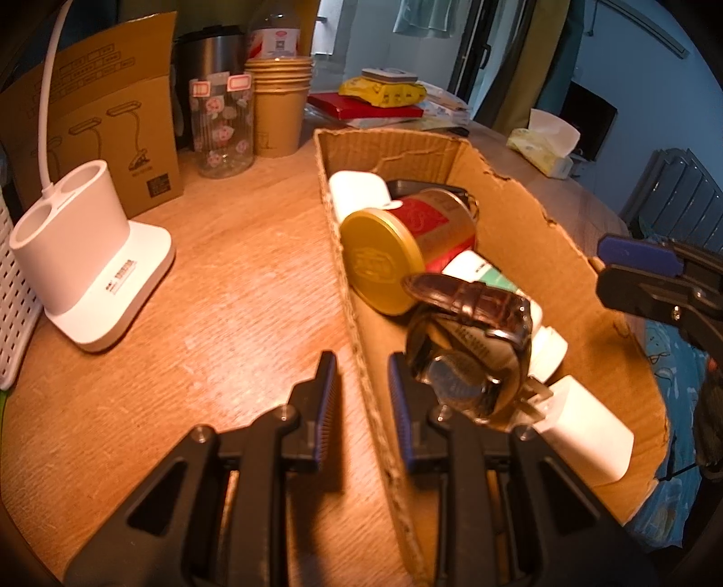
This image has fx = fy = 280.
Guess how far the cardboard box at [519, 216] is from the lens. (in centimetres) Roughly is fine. 16 centimetres
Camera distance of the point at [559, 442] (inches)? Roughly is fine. 3 inches
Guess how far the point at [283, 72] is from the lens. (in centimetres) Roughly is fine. 19 centimetres
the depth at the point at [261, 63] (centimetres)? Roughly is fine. 18 centimetres
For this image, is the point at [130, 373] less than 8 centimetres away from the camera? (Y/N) N
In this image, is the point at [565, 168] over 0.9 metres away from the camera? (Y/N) N
